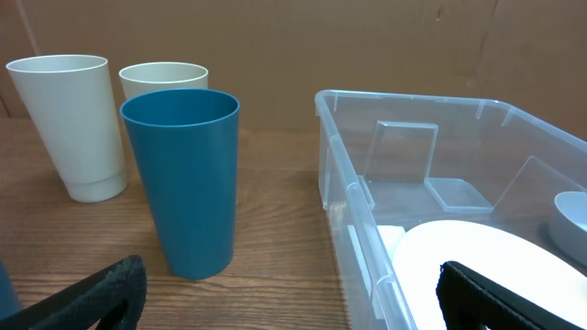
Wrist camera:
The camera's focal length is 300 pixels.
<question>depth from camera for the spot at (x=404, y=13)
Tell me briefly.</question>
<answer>In this image, the depth of the spot at (x=404, y=13) is roughly 52.0 cm.</answer>
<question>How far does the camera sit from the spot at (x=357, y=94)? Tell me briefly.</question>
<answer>The camera sees the spot at (x=357, y=94) at a depth of 39.5 cm.</answer>
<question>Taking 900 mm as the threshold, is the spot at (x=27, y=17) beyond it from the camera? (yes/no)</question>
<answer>no</answer>
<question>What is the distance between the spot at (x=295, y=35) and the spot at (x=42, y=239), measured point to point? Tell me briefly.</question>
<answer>Measured point to point, the spot at (x=295, y=35) and the spot at (x=42, y=239) are 46.9 cm apart.</answer>
